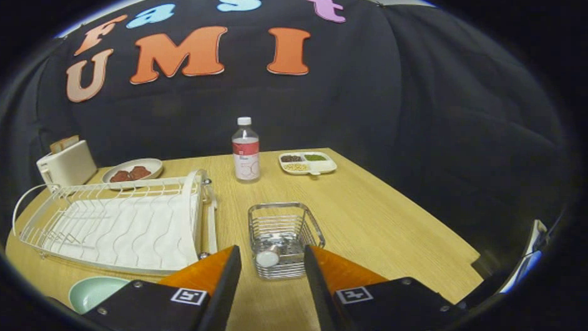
In this image, is the wooden table near [361, 208] over 800 millimeters away from the camera? (yes/no) no
What is the distance between the camera and the dish rack near [117, 224]? 272 millimeters
For this photo, is pixel [109, 220] or pixel [273, 272] closer to the camera? pixel [273, 272]
Please report the distance between the lens and pixel [318, 85]. 758 millimeters
Check whether pixel [250, 74] lies at a greater depth than pixel [402, 99]. (yes/no) no
From the viewpoint of this shot, is pixel [343, 163] under 1700 millimeters away? (yes/no) yes
Need depth of pixel [151, 62] from the camera. 513 millimeters
